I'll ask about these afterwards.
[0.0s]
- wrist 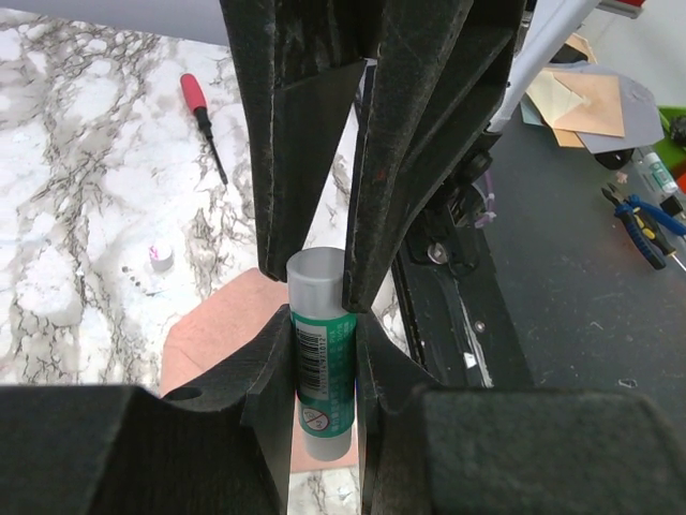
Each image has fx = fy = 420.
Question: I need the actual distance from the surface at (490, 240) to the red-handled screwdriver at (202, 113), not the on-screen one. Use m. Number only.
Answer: 0.395

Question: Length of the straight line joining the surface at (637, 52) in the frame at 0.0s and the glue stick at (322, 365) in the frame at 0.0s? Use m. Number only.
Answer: 2.878

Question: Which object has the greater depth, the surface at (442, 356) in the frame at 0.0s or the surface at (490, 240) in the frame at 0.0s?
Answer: surface at (490, 240) in the frame at 0.0s

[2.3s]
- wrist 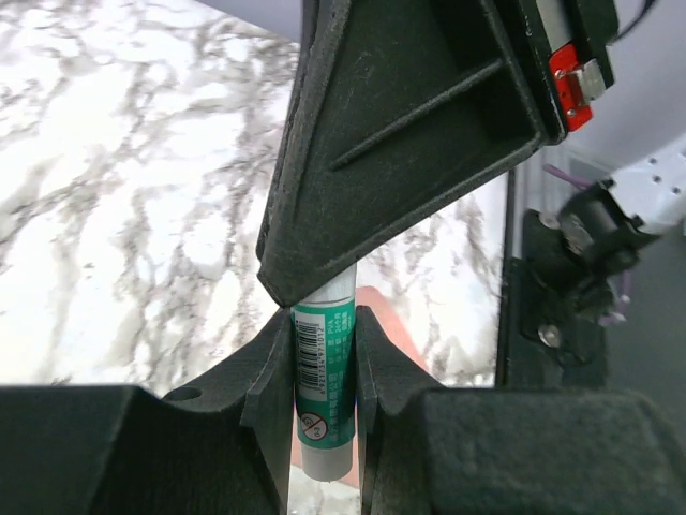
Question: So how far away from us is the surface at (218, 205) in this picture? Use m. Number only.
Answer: 0.461

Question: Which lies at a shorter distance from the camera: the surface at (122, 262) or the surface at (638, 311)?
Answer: surface at (122, 262)

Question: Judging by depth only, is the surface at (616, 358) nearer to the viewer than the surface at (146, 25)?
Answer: Yep.

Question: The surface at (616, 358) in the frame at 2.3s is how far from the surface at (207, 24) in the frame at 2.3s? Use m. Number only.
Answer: 0.716

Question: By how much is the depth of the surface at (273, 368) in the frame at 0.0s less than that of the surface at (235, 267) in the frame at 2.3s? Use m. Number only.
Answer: 0.341

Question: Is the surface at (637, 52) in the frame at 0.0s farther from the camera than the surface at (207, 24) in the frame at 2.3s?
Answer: Yep.

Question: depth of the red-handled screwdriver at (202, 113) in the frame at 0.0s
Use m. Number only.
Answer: 0.503

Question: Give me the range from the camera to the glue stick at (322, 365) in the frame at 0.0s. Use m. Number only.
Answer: 0.122

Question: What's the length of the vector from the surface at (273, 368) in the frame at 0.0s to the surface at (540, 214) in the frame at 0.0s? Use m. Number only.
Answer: 0.602

